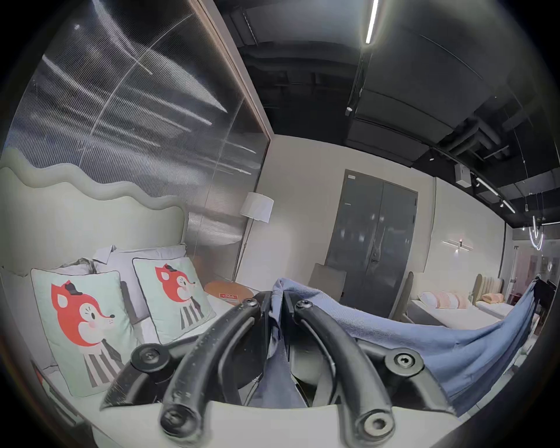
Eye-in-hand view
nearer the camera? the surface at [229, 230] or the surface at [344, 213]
Closer: the surface at [229, 230]
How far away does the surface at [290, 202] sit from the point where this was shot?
Approximately 266 centimetres.
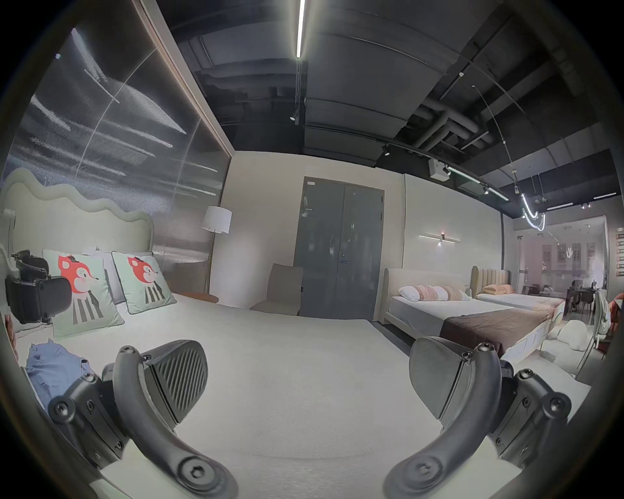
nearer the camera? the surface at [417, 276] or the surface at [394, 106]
Closer: the surface at [394, 106]
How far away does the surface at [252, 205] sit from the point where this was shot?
Approximately 292 centimetres.
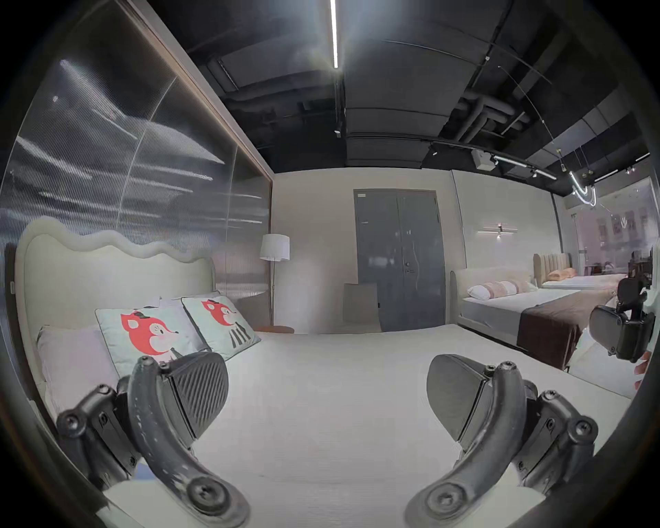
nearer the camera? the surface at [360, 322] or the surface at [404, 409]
Closer: the surface at [404, 409]
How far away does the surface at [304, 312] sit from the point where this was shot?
Approximately 293 centimetres.
